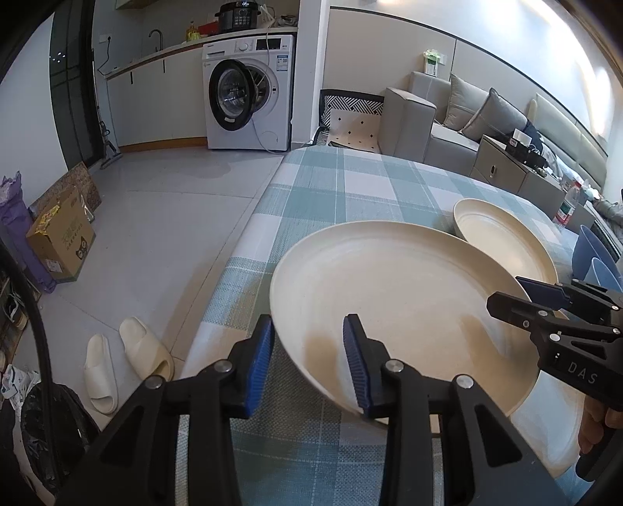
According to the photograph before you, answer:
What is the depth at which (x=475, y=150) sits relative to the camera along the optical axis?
3.460 ft

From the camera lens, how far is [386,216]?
0.943 feet

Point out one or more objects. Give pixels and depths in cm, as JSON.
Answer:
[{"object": "large cream plate", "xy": [389, 296], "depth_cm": 17.7}, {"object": "checked counter", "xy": [351, 183], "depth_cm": 34.2}]

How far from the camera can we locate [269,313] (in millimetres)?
183

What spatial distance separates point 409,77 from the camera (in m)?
1.38

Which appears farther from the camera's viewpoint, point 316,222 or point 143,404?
point 316,222

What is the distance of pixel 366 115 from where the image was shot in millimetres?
1705

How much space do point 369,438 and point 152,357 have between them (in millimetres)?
619

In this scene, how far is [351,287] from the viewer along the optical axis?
0.18m

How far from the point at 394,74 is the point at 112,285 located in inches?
88.43

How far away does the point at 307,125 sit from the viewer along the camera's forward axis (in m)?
1.41

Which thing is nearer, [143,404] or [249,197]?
[143,404]

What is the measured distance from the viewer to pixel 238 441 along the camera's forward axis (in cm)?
11.2

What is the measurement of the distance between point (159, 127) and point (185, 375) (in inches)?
85.64

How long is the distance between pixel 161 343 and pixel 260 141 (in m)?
1.38

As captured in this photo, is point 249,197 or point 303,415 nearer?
point 303,415

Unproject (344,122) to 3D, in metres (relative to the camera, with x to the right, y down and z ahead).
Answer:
(0.294, -1.155, 1.783)

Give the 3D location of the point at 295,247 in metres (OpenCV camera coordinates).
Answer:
(-0.010, -0.008, 0.177)
